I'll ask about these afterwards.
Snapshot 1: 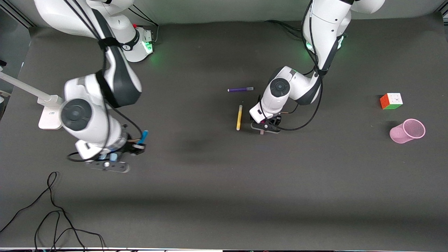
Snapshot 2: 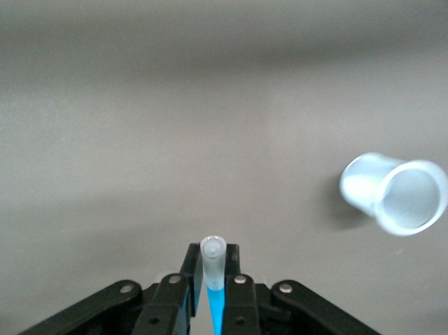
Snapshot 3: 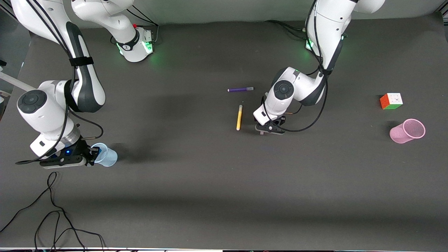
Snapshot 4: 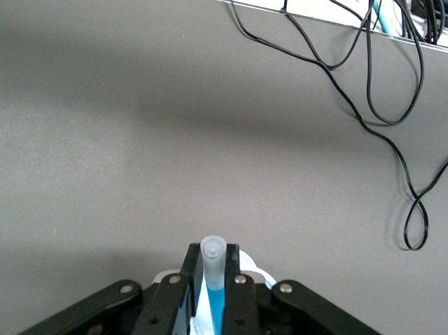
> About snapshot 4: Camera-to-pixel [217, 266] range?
0.158 m
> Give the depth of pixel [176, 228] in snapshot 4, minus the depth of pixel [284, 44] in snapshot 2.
-0.051 m
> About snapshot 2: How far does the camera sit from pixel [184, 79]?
0.378 m
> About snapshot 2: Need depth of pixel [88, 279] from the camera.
0.407 m
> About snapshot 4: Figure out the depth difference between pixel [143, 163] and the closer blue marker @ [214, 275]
0.170 m
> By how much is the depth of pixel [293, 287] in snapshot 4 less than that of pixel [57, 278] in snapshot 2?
0.295 m
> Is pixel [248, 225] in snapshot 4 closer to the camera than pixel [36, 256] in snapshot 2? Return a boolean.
true
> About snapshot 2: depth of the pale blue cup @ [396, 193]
0.400 m
